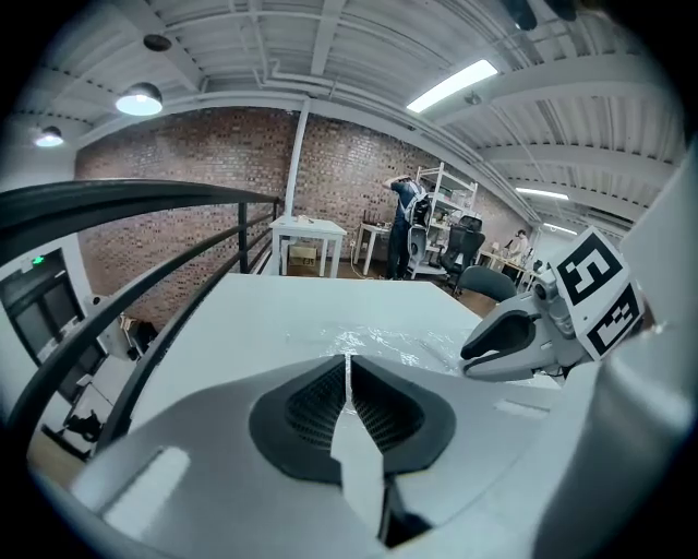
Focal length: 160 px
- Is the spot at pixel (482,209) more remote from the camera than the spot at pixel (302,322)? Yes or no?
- Yes.
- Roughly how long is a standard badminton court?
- A standard badminton court is 13.4 metres long.
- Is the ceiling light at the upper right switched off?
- No, it's lit.
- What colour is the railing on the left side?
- The railing is black.
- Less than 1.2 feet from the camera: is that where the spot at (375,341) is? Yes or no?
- Yes.
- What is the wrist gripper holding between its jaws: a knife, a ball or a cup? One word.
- Knife
